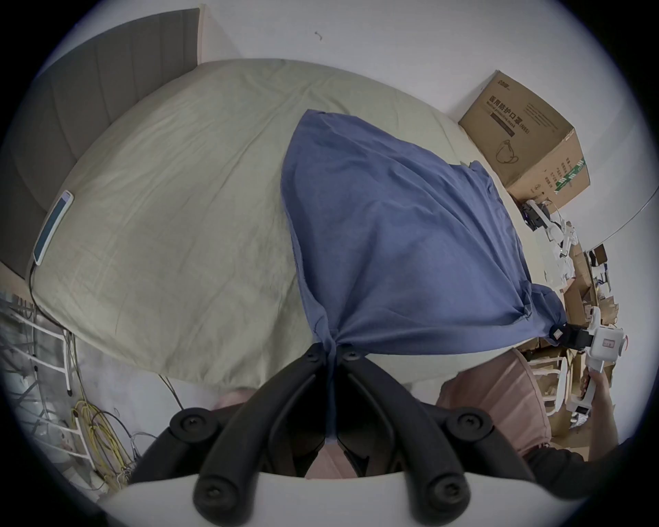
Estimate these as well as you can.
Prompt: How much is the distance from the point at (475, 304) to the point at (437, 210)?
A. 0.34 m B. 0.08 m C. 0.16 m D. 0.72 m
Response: C. 0.16 m

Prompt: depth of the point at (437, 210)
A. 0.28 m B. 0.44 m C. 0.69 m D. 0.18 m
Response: A. 0.28 m

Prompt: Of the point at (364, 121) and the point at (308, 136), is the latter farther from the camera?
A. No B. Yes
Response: A. No

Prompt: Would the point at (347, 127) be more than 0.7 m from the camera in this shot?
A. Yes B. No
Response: B. No

